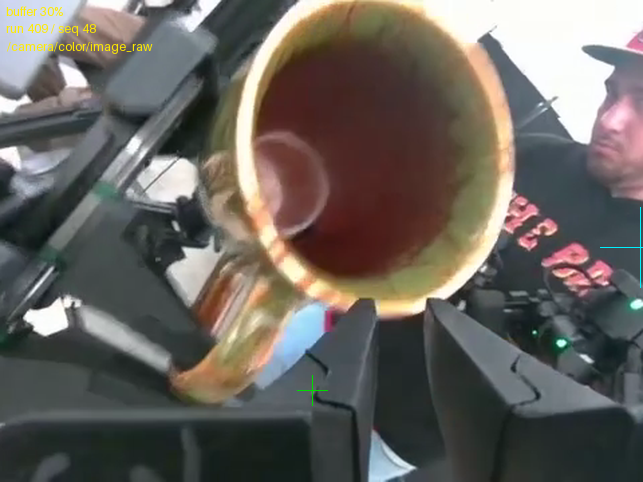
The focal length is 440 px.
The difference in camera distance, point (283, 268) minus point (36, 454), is 8.6 centimetres.
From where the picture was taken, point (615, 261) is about 54.3 centimetres away.
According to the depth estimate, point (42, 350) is 12.7 centimetres from the camera.
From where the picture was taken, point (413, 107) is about 18.6 centimetres away.
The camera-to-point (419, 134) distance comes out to 19.3 centimetres.
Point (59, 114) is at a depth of 47.6 centimetres.
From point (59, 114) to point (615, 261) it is 68.7 centimetres.
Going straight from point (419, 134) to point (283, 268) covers 10.5 centimetres.
